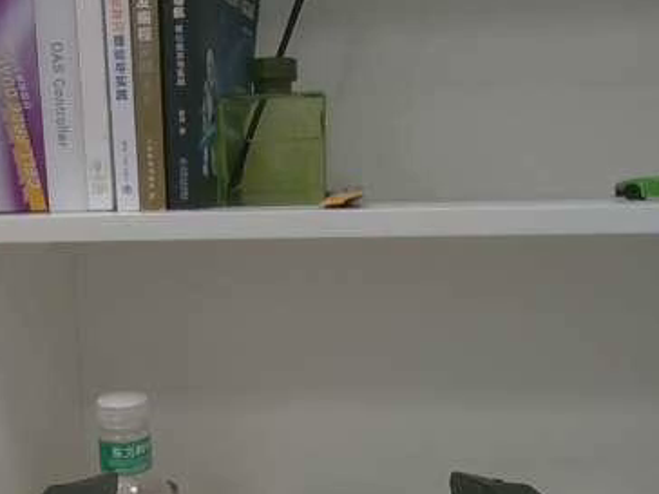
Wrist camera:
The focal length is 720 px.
Query: the depth at the spot at (201, 456)?
(1) 131 centimeters
(2) 73 centimeters
Result: (2)
Query: Work out how far the spot at (212, 189) is from the camera's viewpoint.
(1) 97 centimeters
(2) 56 centimeters
Result: (2)
Query: What distance separates the spot at (382, 294) from the camera?
(1) 38 centimeters
(2) 72 centimeters
Result: (2)
